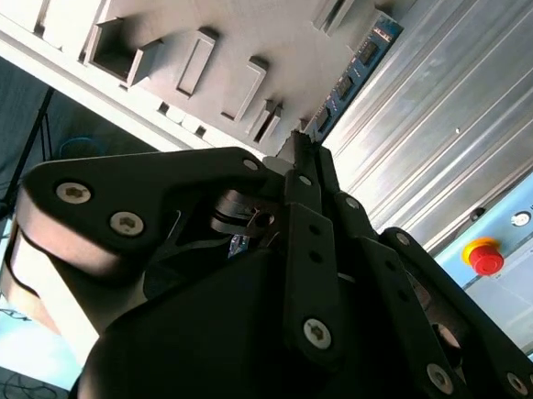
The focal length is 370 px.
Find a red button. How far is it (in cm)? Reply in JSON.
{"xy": [486, 260], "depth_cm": 34.3}
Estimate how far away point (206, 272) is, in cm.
7.8
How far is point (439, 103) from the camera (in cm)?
32.7
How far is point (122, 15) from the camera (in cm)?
29.4
